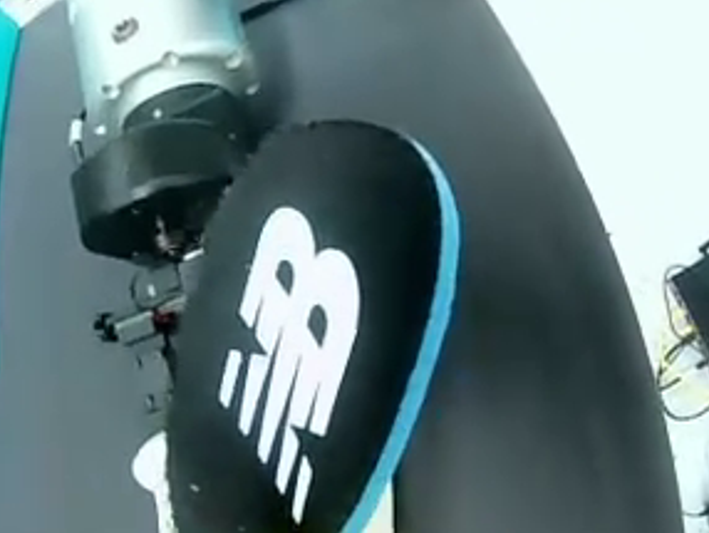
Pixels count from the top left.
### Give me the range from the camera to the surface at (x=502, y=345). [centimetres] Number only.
24.9

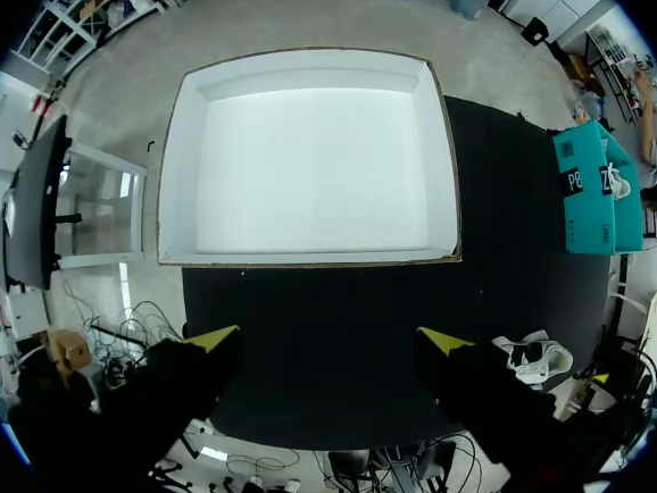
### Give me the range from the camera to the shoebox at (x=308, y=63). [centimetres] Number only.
27.0

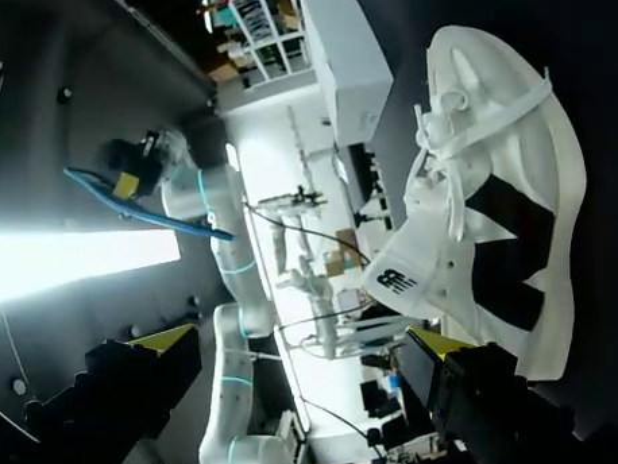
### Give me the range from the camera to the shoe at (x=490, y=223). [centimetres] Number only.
14.1

